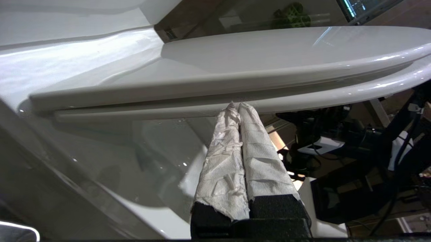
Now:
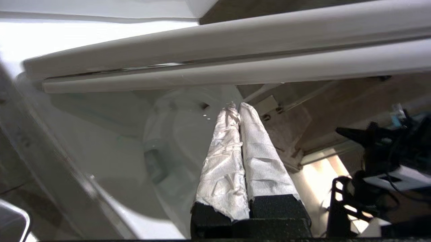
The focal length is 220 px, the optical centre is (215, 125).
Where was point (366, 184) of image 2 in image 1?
[299, 153]
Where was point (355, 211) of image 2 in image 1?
[293, 174]
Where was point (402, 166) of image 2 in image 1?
[321, 137]
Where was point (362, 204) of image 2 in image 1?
[297, 168]
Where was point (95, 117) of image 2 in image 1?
[89, 132]
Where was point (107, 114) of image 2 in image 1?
[98, 128]
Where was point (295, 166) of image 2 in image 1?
hidden
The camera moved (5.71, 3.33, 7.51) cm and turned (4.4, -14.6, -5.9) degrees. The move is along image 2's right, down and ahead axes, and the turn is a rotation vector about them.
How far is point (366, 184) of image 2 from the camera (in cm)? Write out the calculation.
Match in image 1: (299, 153)
Lens distortion: small
Corrected for the turn = (299, 153) rotated by (-4.4, 14.6, 5.9) degrees = (369, 189)
Parallax in y = 189 - 184 = 5 px, too small to triangulate
Estimated depth ~ 57.7 cm
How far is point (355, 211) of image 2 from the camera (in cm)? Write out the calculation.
Match in image 1: (293, 174)
Lens distortion: small
Corrected for the turn = (293, 174) rotated by (-4.4, 14.6, 5.9) degrees = (359, 213)
Parallax in x = 359 - 355 = 4 px, too small to triangulate
Estimated depth ~ 62.2 cm
